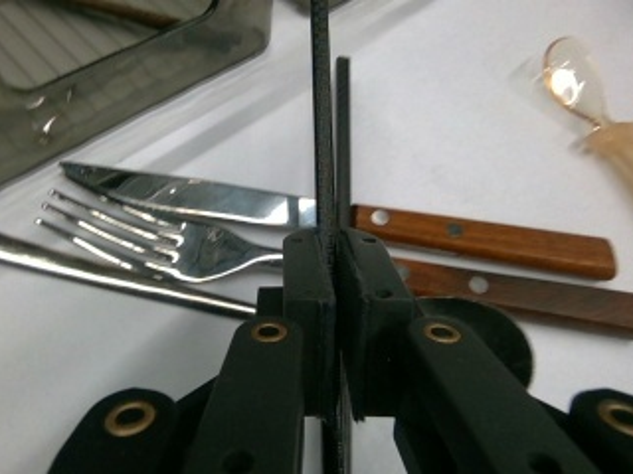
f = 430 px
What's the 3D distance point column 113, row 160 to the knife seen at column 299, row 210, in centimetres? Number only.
7.6
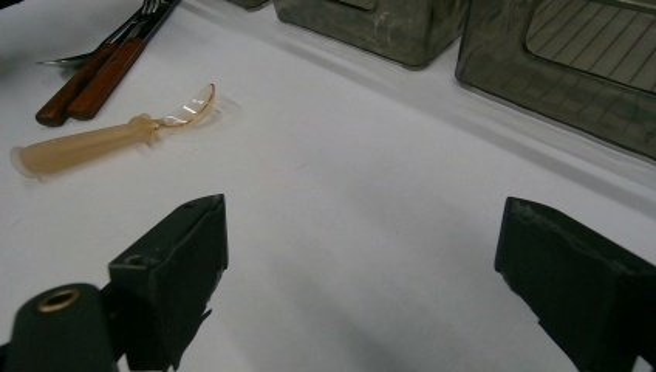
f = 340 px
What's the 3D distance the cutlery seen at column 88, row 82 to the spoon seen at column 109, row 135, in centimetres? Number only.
8.7
